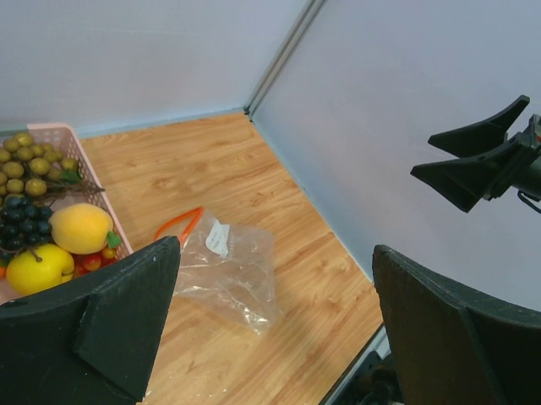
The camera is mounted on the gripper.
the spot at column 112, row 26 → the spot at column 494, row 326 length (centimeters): 65.8
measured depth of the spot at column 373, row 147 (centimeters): 84.0
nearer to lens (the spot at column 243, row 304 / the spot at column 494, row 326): spot at column 494, row 326
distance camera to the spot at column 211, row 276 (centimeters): 56.1
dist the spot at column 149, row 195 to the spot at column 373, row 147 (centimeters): 55.0
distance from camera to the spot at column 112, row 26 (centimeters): 54.3
